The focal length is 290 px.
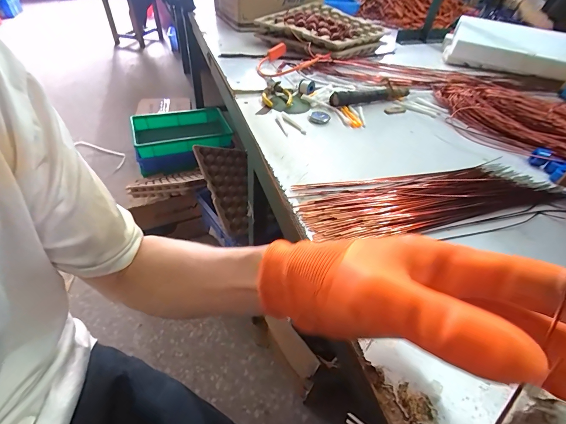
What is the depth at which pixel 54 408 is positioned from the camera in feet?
0.971

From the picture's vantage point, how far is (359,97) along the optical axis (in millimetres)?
600

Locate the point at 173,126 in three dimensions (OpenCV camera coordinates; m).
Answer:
(-0.547, -0.428, 1.464)

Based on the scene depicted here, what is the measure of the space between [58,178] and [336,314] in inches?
9.48

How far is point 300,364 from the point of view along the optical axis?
0.716 m

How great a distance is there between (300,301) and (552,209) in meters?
0.440

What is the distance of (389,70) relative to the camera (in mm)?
749

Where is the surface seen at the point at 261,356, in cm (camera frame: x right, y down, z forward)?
(-6.7, 45.6, 92.3)

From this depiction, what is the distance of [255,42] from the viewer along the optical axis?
2.904ft

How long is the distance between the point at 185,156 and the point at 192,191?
0.378 metres

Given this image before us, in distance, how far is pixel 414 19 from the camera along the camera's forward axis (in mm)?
1221

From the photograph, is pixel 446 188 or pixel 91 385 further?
pixel 446 188

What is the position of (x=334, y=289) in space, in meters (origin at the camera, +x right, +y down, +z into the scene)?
(0.029, 0.043, 0.163)

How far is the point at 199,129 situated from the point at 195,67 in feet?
1.569

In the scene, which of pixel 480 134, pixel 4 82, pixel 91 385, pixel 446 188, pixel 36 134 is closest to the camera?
pixel 4 82

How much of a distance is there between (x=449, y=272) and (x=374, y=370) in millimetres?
125

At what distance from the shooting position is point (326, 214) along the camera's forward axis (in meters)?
0.357

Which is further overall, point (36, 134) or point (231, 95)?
point (231, 95)

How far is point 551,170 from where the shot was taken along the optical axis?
1.603ft

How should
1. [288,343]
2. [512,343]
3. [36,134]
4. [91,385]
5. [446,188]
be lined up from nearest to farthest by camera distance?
[512,343] → [36,134] → [91,385] → [446,188] → [288,343]

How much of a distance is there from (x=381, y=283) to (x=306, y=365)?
62.9 centimetres

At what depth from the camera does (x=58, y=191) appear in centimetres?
23.9

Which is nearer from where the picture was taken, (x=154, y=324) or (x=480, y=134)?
(x=480, y=134)
